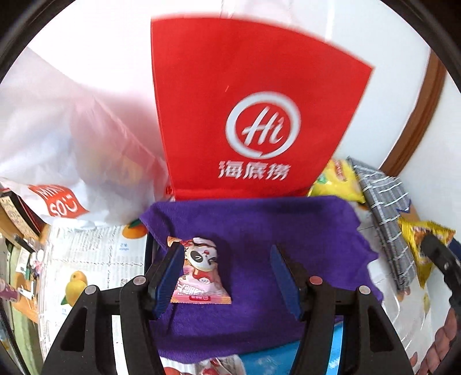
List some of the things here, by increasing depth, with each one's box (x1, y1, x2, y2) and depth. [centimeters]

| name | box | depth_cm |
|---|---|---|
| red paper bag | [151, 18, 372, 200] | 16.1 |
| pink snack packet | [167, 236, 232, 304] | 17.8 |
| purple towel | [141, 197, 382, 363] | 27.8 |

